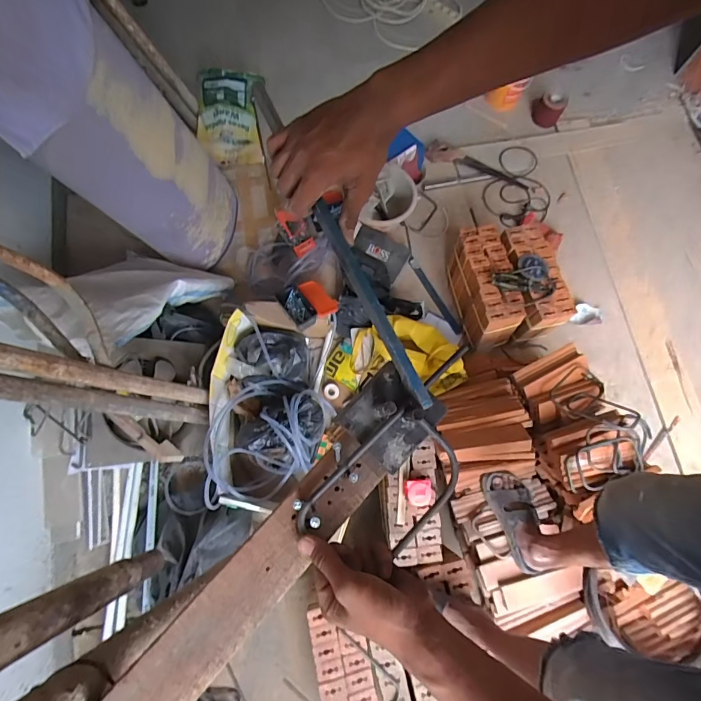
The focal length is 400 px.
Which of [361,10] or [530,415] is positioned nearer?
[530,415]

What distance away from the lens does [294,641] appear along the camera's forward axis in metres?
1.161

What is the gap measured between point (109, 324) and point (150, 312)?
0.364 feet

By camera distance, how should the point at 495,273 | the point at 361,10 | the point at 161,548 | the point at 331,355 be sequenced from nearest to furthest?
the point at 161,548 < the point at 495,273 < the point at 331,355 < the point at 361,10

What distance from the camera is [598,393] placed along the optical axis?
1143mm

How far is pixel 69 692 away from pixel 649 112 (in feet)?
8.434

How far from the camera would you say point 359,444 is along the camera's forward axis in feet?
1.343

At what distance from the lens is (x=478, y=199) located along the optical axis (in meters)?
1.604

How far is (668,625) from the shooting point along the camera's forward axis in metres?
0.932

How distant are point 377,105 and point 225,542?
3.706 feet

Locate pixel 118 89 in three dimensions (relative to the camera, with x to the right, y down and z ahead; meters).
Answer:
(-0.567, -0.637, 0.989)

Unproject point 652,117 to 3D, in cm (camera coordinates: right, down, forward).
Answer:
(136.5, -105.3, 182.8)

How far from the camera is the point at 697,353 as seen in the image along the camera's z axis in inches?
58.46

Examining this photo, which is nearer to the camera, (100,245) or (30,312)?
(30,312)

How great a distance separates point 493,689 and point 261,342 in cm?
105.2

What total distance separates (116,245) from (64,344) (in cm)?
93.7

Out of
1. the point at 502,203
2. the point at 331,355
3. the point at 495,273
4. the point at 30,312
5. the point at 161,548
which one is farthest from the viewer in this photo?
the point at 502,203

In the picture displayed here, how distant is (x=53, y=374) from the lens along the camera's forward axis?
2.308 ft

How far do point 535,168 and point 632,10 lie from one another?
1.603m

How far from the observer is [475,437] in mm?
1071

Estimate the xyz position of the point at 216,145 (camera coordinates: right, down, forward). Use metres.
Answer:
(-0.521, -0.800, 1.579)

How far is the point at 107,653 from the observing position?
1.293 feet
